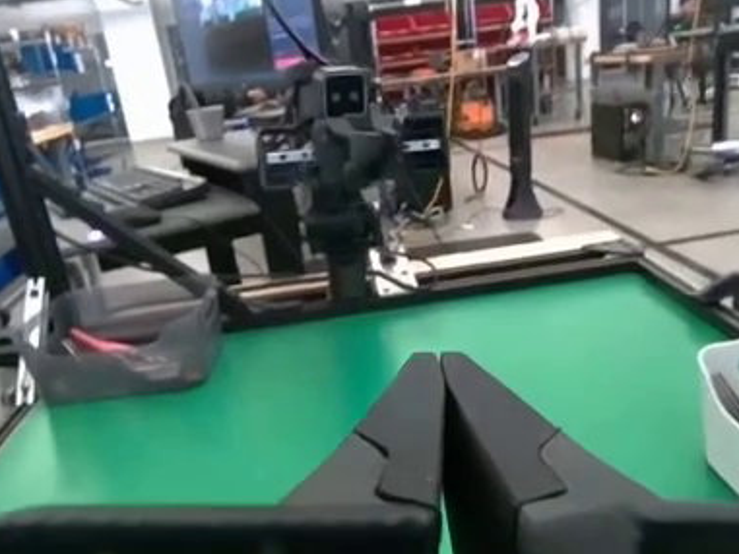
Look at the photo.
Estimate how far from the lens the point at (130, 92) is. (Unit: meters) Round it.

Maybe 4.40m.

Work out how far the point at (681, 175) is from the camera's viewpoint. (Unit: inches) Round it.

171in.

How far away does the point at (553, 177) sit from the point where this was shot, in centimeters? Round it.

I'd say 472cm.

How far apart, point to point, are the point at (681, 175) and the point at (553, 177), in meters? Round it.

The distance is about 0.87m.

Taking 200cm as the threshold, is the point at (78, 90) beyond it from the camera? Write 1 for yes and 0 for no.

1

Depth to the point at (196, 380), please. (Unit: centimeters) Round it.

About 66cm.

